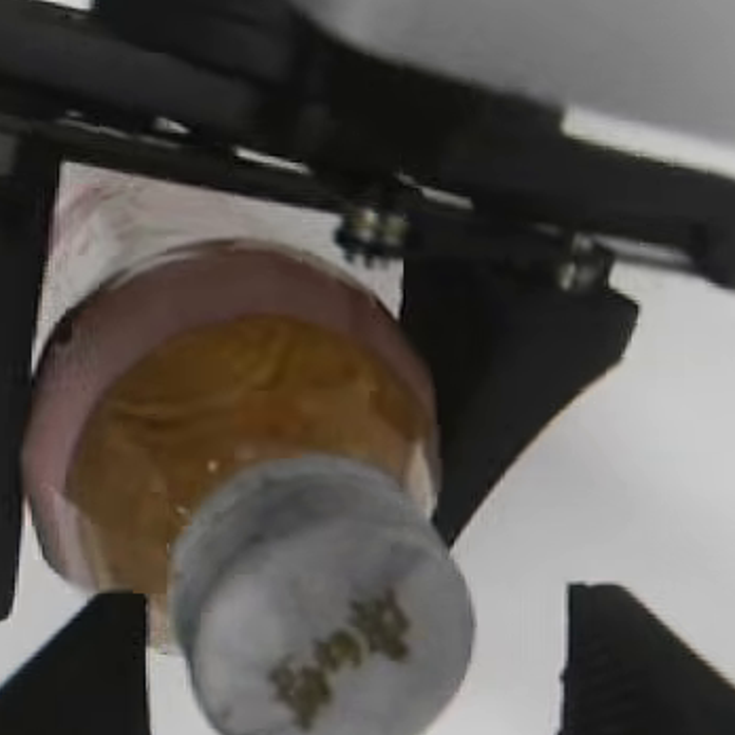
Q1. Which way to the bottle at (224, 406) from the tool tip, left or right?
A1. left

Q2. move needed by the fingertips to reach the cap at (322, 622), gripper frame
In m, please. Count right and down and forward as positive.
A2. -0.004, -0.021, -0.022

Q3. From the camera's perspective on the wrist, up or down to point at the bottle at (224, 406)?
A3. up

